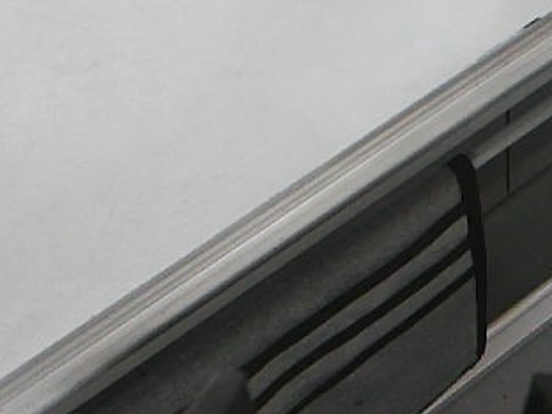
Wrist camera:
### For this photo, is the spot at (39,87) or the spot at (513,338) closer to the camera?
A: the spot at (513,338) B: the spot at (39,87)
B

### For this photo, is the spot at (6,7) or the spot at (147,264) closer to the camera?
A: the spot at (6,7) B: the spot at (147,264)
A

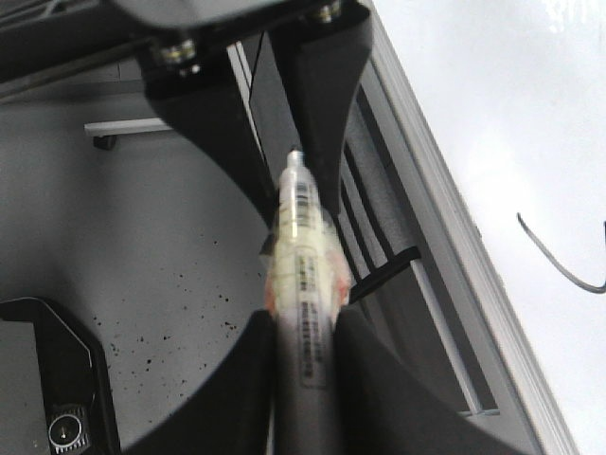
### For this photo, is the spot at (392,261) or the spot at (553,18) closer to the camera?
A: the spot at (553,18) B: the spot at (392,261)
A

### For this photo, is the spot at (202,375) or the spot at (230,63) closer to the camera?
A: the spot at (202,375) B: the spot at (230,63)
B

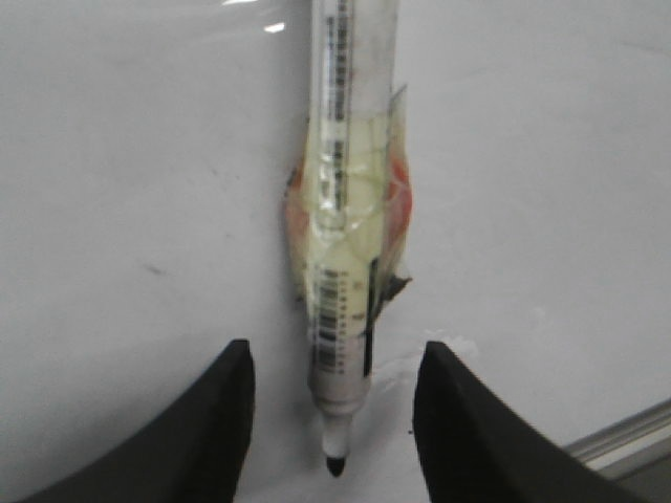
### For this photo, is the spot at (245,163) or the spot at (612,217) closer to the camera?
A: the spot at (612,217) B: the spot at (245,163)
B

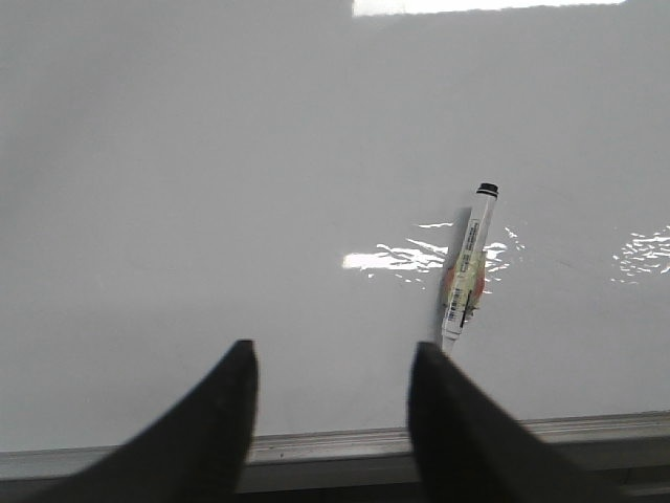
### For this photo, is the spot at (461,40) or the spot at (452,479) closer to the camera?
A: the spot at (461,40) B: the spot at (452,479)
B

